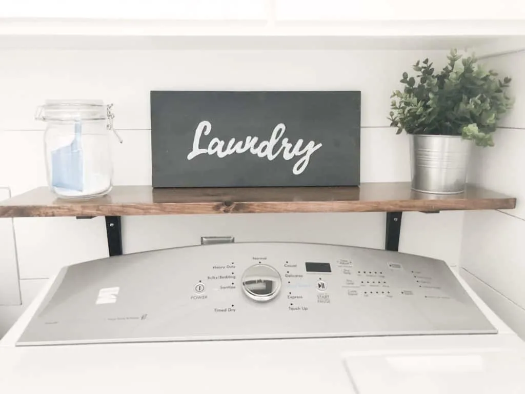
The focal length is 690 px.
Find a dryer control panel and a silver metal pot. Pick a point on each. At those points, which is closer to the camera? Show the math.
Dryer control panel: at (254, 294), depth: about 111.3 cm
Silver metal pot: at (439, 163), depth: about 123.5 cm
Compare the depths: 111.3 < 123.5
Closer to the camera: dryer control panel
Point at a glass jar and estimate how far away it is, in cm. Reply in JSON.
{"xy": [77, 147], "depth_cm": 122.0}
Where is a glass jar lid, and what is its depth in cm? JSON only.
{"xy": [73, 110], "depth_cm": 123.6}
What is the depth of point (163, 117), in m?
1.325
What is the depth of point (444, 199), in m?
1.208
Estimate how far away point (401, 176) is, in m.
1.403
